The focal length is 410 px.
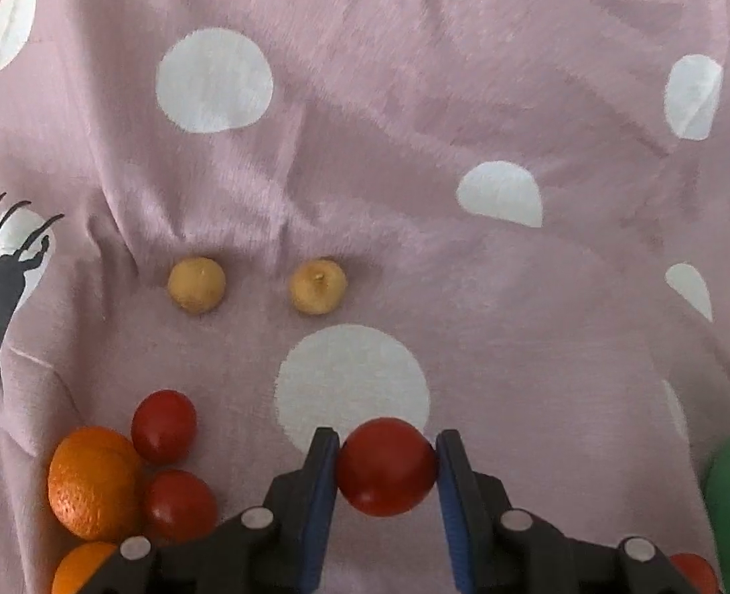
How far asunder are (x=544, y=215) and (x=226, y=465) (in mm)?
258

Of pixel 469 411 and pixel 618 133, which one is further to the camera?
pixel 618 133

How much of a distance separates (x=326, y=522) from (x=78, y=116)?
0.696ft

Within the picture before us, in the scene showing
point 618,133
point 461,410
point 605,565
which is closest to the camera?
point 605,565

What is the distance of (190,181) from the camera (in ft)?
0.597

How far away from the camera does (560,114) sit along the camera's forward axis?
0.228 meters

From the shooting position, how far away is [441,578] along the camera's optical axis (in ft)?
0.436

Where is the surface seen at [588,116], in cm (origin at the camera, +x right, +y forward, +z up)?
(14.5, 22.7, 12.5)

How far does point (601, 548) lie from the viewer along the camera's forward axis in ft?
0.209

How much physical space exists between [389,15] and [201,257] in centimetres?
16.5

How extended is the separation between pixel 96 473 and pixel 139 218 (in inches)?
4.45

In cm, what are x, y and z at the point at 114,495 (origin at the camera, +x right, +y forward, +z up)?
(-8.2, 10.2, -6.0)

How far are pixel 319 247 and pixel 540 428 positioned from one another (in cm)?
13.9

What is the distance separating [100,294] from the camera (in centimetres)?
16.0

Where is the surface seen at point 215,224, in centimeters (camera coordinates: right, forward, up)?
(-6.9, 18.1, 3.4)

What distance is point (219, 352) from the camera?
0.579 ft

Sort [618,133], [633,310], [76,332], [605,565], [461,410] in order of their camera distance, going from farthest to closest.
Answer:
[618,133] > [633,310] > [461,410] > [76,332] > [605,565]

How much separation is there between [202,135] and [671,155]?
0.321 m

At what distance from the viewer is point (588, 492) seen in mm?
162

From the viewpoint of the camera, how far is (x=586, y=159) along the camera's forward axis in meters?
0.251

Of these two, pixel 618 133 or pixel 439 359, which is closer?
pixel 439 359

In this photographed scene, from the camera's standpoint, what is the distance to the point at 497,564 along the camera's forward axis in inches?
2.51

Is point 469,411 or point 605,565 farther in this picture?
point 469,411
